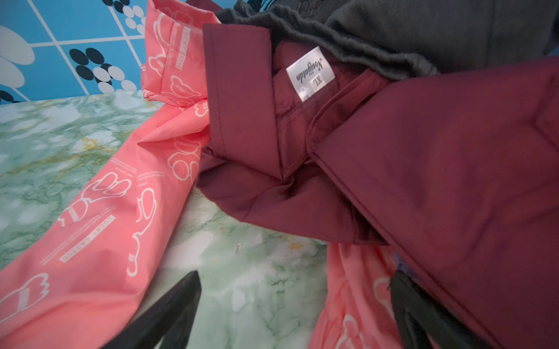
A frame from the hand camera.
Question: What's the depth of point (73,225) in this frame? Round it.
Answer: The depth is 17 cm.

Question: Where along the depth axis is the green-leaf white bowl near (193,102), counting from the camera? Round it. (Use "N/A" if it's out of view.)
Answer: N/A

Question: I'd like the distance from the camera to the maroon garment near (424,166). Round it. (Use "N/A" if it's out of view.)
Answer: The depth is 9 cm.

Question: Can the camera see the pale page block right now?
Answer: no

